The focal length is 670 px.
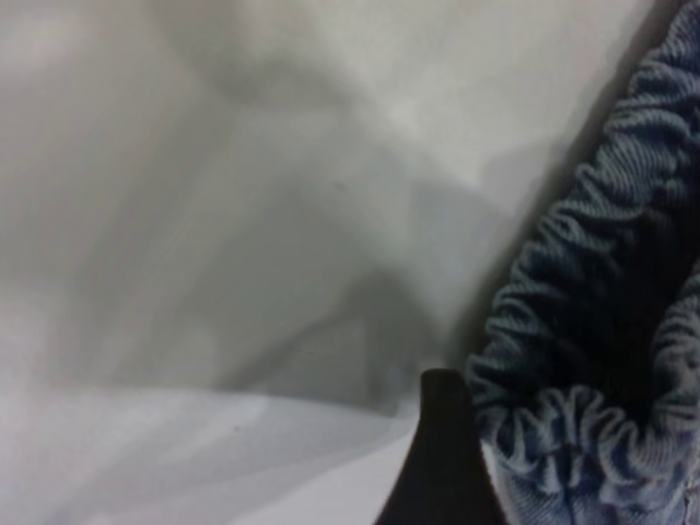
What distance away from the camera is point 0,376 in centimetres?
10.5

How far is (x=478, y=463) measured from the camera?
0.094m

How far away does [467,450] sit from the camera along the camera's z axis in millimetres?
97

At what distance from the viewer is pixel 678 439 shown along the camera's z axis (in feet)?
0.378

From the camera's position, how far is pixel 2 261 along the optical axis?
99 mm

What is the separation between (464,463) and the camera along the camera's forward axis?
0.305ft

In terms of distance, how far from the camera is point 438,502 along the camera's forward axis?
0.273 ft

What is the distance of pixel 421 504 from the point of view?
0.083 meters
